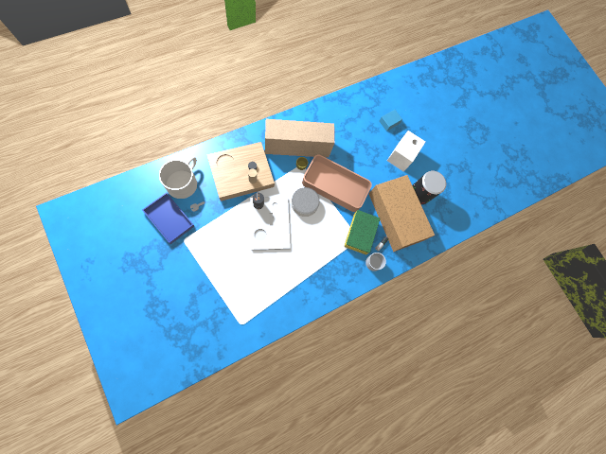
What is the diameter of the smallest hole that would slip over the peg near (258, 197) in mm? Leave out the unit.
32

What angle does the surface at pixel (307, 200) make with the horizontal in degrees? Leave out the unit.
0

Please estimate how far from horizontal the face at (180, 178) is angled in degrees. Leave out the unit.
0

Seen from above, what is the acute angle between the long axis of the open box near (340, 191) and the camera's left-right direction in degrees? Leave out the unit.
27

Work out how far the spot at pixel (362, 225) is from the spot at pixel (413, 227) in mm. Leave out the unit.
147

